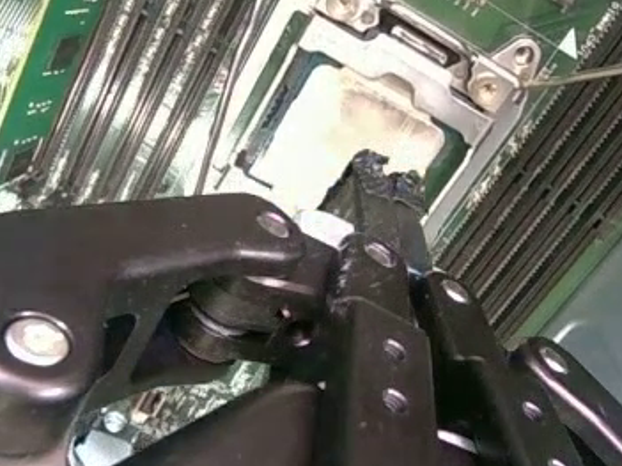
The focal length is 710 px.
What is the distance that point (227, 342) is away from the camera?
0.354 feet

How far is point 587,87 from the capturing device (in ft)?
0.65

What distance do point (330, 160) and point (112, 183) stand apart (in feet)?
0.22

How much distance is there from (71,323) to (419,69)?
141 mm

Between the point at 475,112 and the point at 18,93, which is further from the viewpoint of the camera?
the point at 475,112

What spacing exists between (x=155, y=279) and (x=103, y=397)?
1.8cm

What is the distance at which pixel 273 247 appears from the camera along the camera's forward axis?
0.11 m

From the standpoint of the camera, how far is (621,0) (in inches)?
7.41

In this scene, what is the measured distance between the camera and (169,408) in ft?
0.84

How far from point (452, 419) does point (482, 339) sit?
1.8 cm

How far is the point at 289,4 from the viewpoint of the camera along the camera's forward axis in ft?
0.62

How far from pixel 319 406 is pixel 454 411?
0.03 metres

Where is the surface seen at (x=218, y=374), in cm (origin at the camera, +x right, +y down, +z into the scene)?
(-1.4, 2.2, 10.9)

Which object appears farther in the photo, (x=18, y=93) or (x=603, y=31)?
(x=603, y=31)

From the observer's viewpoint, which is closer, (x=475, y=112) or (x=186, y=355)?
(x=186, y=355)

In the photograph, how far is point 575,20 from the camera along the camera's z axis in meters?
0.19

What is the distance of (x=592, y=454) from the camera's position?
0.10m

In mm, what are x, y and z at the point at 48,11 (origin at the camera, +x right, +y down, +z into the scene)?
(-60, -50, 161)

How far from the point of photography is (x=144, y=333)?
0.10m

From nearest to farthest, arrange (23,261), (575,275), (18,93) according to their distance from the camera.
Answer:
(23,261) < (18,93) < (575,275)

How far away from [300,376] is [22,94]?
0.11m

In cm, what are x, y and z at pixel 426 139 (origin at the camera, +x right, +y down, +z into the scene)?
(3.3, -2.6, 19.9)

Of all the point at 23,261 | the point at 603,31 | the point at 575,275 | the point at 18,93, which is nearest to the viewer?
the point at 23,261
